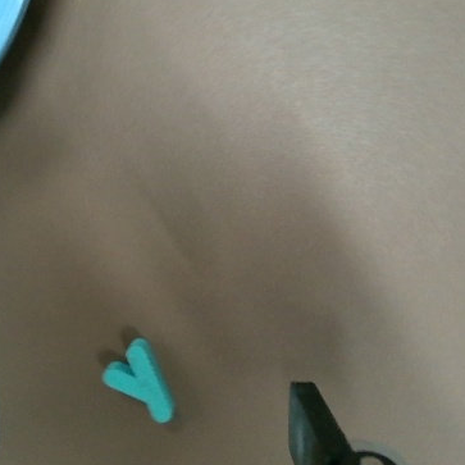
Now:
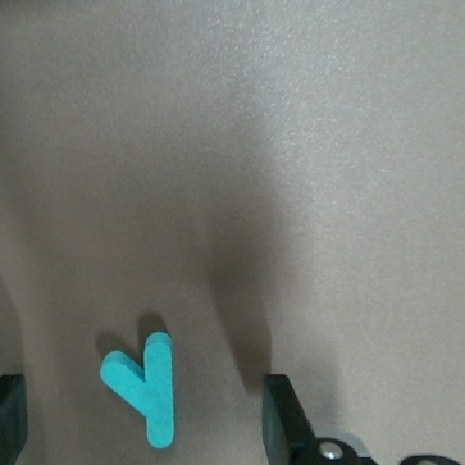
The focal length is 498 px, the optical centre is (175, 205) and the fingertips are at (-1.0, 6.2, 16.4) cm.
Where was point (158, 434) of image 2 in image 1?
[160, 413]
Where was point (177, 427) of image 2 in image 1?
[175, 404]
